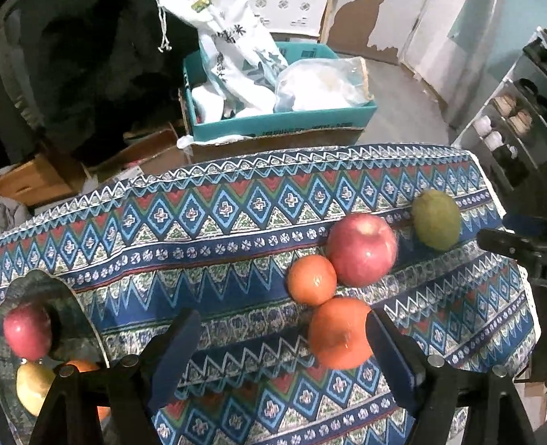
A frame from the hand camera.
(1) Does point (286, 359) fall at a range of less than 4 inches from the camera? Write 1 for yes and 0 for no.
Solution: 0
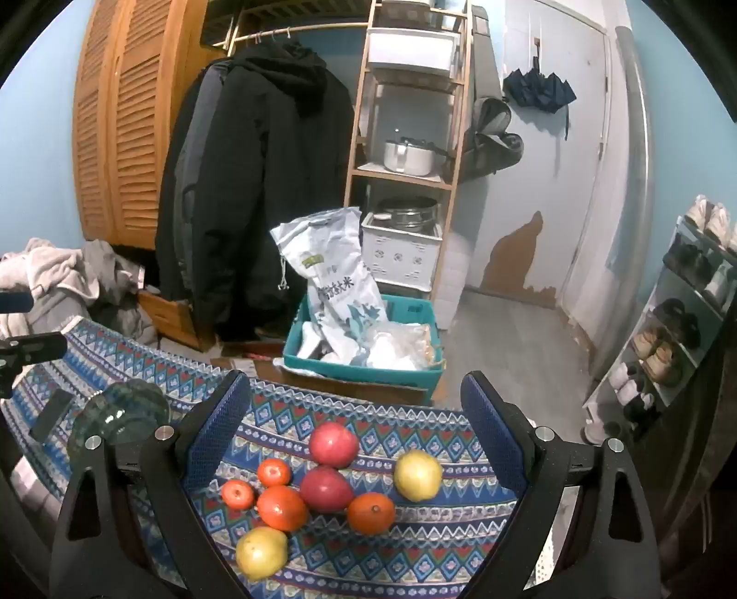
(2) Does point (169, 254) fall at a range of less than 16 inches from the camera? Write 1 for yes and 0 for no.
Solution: 0
